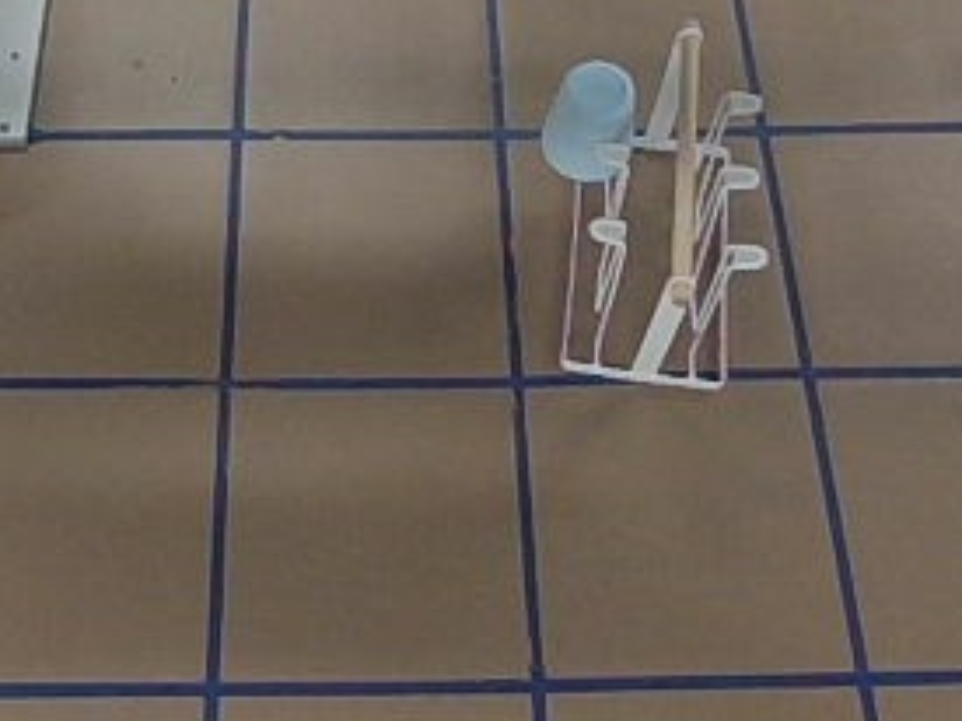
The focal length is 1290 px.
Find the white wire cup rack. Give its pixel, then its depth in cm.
(652, 243), 111.4 cm
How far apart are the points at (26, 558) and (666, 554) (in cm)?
49.2
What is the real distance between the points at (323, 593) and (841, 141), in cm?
61.4
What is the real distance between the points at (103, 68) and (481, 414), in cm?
48.5
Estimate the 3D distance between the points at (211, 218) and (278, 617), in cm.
34.9
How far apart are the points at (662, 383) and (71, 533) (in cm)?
48.7
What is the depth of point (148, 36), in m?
1.239
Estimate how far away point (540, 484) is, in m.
1.018
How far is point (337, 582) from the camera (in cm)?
98.4
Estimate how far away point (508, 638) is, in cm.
96.1
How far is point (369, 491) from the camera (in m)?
1.019
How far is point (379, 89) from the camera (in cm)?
120.9
